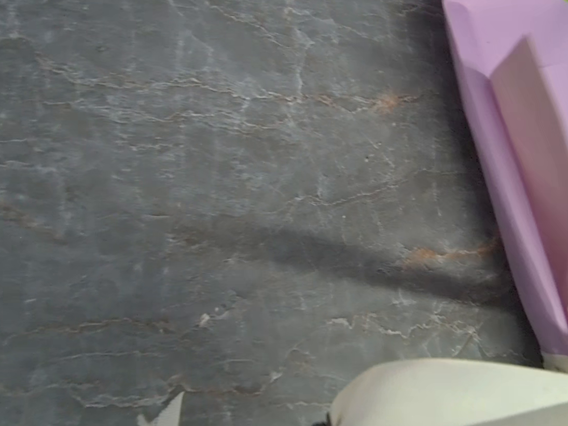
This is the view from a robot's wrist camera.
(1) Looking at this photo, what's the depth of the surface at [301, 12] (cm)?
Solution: 24.3 cm
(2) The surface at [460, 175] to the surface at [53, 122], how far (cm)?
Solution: 23.7 cm
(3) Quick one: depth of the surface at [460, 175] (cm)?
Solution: 23.1 cm
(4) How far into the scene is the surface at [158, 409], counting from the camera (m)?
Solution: 0.159 m
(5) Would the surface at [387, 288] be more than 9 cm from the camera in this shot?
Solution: Yes
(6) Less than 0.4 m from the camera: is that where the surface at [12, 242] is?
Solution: Yes
